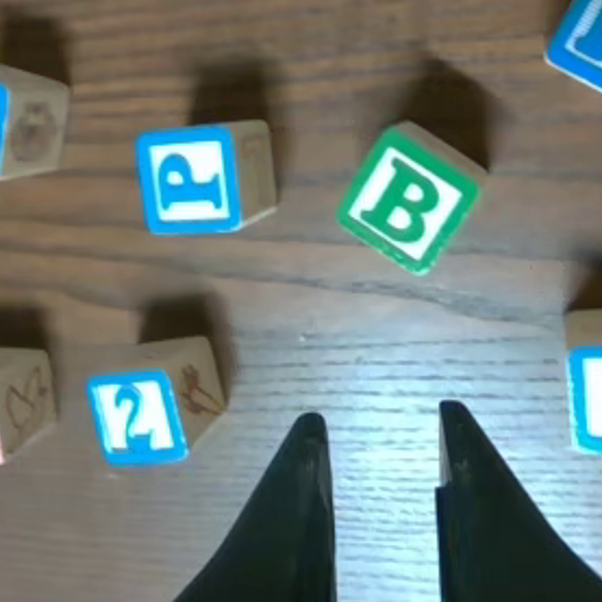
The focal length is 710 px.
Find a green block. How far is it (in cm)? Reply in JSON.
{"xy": [416, 190], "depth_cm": 18.6}
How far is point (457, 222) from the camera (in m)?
0.185
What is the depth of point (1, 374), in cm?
23.9
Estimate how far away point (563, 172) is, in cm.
20.6
